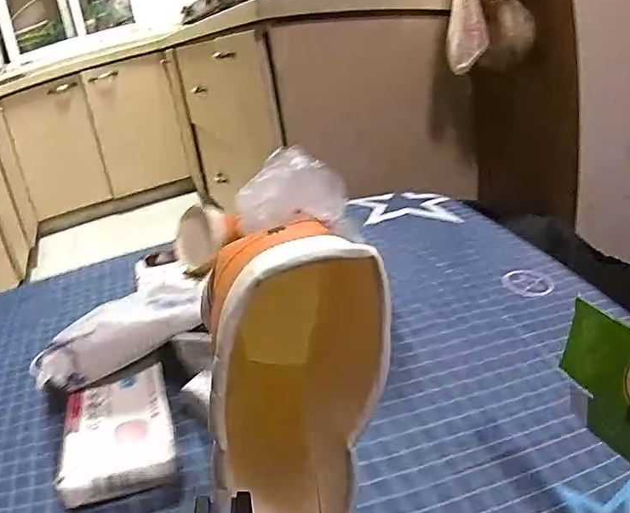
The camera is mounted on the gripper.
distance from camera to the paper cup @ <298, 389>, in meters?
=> 0.13
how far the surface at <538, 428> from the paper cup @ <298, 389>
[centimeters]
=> 19
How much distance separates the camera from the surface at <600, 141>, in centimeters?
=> 104
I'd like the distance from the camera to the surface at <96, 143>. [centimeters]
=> 227
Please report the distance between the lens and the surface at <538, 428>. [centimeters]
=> 26
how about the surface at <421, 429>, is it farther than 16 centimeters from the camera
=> yes
